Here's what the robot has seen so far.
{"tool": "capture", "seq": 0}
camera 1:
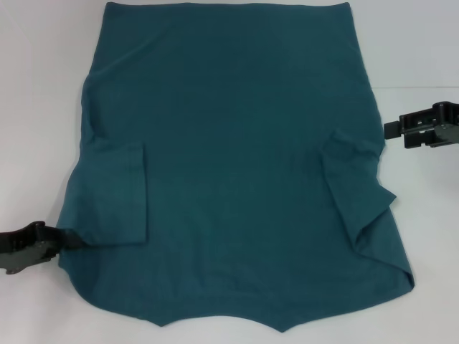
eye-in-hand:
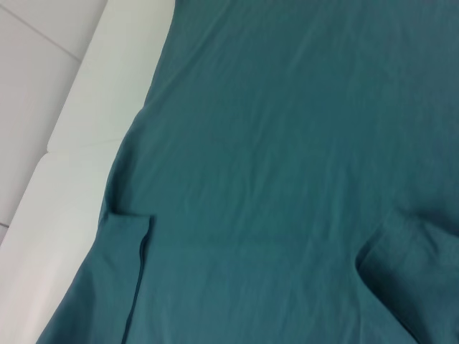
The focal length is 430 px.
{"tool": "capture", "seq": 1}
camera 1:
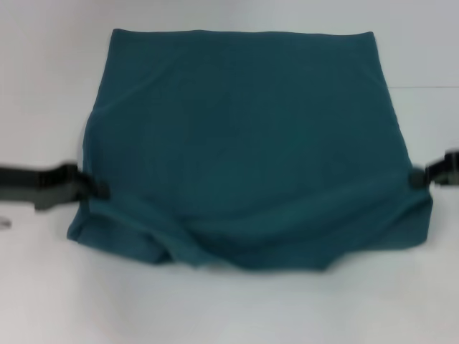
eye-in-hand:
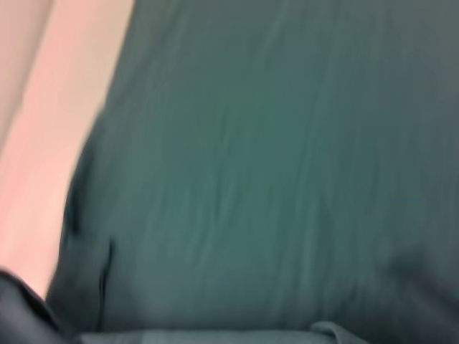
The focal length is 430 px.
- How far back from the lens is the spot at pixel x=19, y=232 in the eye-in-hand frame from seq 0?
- 31.2in
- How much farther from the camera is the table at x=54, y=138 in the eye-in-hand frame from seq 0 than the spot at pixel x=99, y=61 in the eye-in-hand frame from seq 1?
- 7.6in
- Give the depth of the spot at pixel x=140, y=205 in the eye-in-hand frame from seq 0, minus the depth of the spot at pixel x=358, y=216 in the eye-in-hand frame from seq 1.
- 10.5in
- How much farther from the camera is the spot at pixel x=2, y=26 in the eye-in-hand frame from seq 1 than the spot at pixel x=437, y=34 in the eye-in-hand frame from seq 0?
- 20.0in
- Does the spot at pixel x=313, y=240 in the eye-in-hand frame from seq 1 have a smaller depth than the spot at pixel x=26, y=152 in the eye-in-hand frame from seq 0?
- yes
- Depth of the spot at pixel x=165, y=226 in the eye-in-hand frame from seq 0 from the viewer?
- 20.5in
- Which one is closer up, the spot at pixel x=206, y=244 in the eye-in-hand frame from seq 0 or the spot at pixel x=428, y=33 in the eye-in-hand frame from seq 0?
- the spot at pixel x=428, y=33 in the eye-in-hand frame from seq 0
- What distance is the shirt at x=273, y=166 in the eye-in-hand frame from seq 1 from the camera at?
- 14.8in
